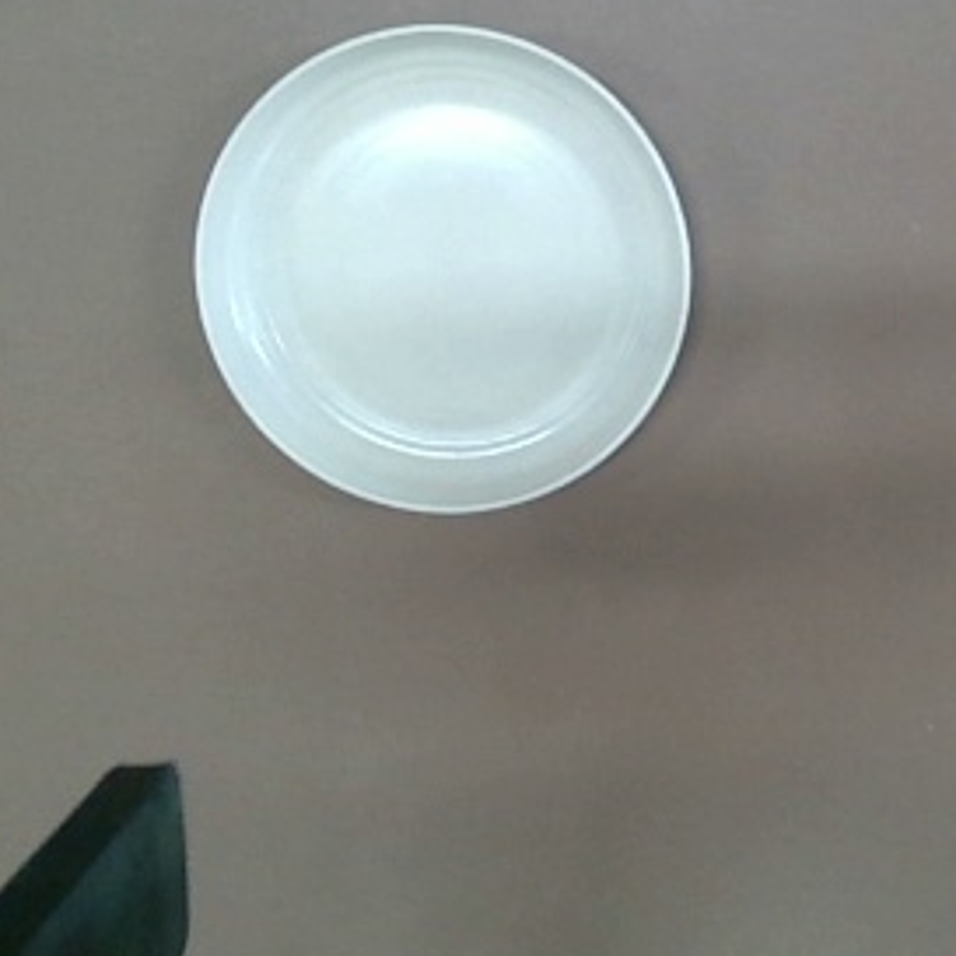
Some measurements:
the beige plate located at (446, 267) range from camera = 56.5 cm.
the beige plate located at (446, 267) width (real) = 20.0 cm.
